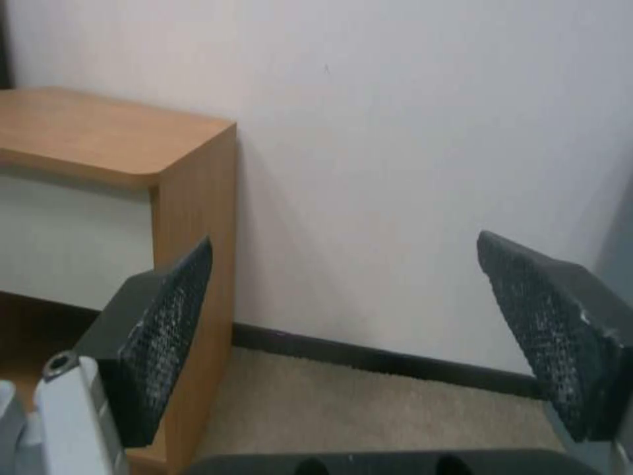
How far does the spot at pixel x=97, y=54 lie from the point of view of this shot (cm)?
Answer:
63.3
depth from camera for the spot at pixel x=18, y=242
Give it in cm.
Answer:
42.1
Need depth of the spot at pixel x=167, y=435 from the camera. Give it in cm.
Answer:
49.1
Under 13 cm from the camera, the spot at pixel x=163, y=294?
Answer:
yes
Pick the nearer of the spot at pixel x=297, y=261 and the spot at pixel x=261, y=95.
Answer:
spot at pixel x=261, y=95
